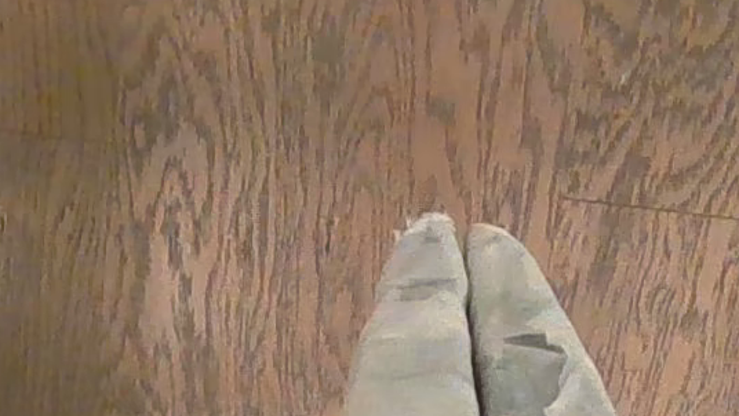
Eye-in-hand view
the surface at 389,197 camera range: 20.6 inches.
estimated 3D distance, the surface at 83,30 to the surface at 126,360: 7.6 inches.
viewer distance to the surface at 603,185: 20.7 inches.
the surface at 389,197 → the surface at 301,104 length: 2.9 inches.
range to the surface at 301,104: 20.5 inches.
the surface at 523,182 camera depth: 20.7 inches.
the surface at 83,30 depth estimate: 20.3 inches.
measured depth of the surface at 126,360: 20.8 inches.
